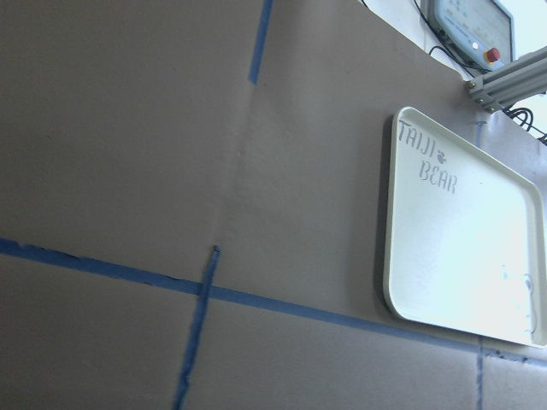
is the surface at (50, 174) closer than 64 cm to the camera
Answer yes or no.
yes

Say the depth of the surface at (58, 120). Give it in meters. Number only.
0.273

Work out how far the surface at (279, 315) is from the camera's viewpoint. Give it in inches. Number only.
14.1

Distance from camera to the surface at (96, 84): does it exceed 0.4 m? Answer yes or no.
no

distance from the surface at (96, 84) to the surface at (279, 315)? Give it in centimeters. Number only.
24.1

